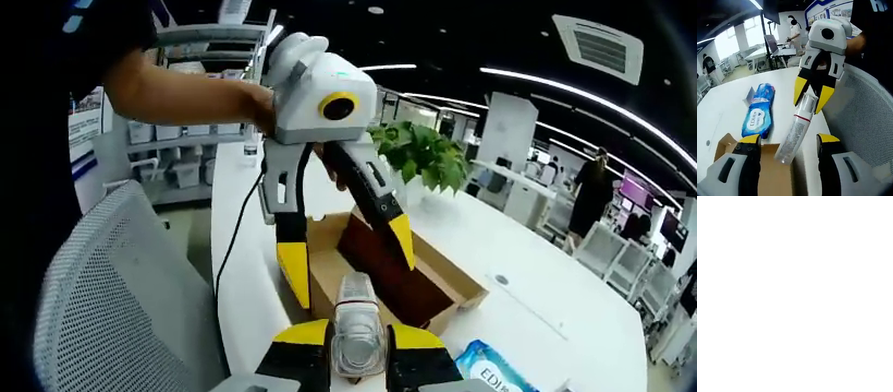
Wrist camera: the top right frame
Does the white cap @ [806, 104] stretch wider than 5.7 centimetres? no
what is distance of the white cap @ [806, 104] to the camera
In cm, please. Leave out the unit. 12.8
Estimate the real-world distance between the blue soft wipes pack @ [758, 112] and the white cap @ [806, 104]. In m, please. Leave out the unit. 0.281
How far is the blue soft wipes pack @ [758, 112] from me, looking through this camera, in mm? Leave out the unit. 351
